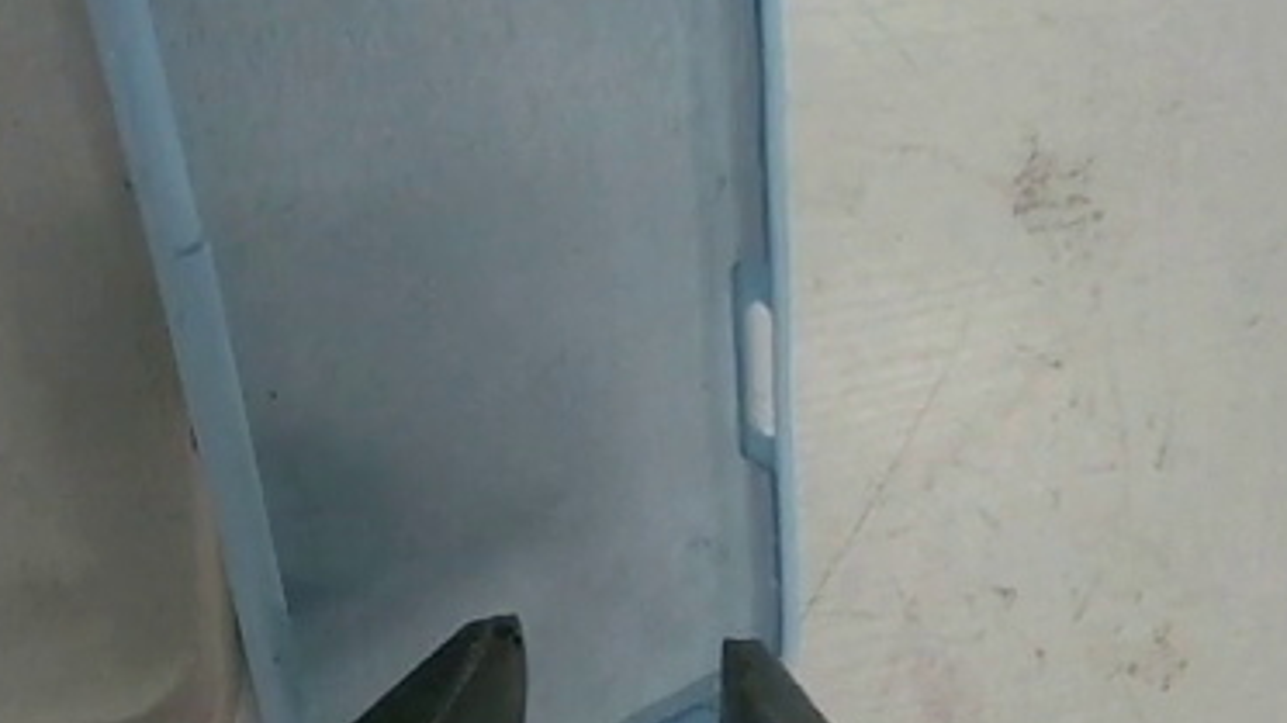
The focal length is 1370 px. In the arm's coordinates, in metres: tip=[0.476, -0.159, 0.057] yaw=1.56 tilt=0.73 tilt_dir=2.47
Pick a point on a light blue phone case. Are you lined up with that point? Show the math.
Light blue phone case: at (454, 129)
Spot straight below the gripper: (487, 549)
Error right in the image ≈ -0.004 m
Error up in the image ≈ 0.054 m
Image right, in the arm's axes = (cos(yaw), sin(yaw)) = (cos(1.56), sin(1.56)) = (0.011, 1.000)
Image up, in the arm's axes = (-sin(yaw), cos(yaw)) = (-1.000, 0.011)
Move = error right × image right + error up × image up = -0.004 × (0.011, 1.000) + 0.054 × (-1.000, 0.011) = (-0.054, -0.003) m
Target = tip + move = (0.476, -0.159) + (-0.054, -0.003) = (0.422, -0.162) m
Distance to move = √((-0.054)² + (-0.003)²) = 0.054 m
Lined up (within 0.02 m)? 0.054 ≥ 0.02, so no
